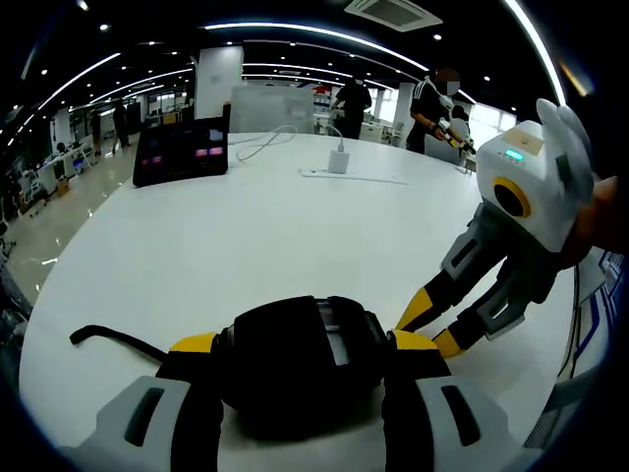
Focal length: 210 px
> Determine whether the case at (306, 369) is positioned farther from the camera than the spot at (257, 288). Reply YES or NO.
NO
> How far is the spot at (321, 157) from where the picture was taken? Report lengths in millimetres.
596 millimetres
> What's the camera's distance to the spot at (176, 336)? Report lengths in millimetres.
133 millimetres
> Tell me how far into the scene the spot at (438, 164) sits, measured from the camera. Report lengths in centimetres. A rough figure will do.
98 centimetres
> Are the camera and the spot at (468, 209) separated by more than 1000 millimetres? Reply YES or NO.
NO
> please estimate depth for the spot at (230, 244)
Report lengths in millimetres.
234 millimetres
